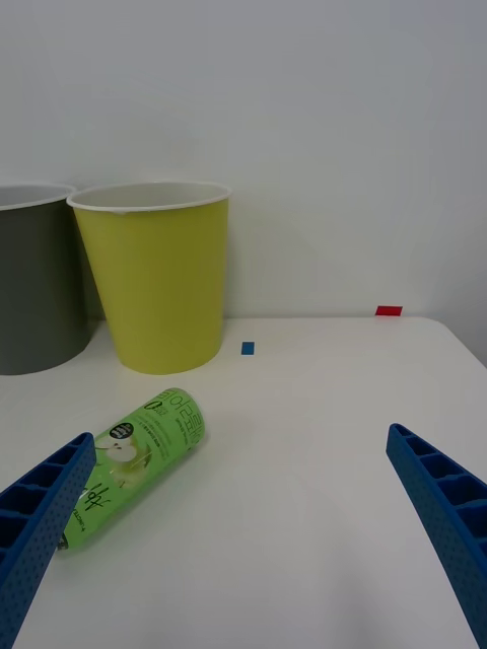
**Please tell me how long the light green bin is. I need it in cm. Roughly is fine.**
Roughly 28 cm at its longest.

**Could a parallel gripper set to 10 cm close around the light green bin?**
no

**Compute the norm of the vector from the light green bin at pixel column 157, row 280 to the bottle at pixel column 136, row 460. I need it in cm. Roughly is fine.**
About 21 cm apart.

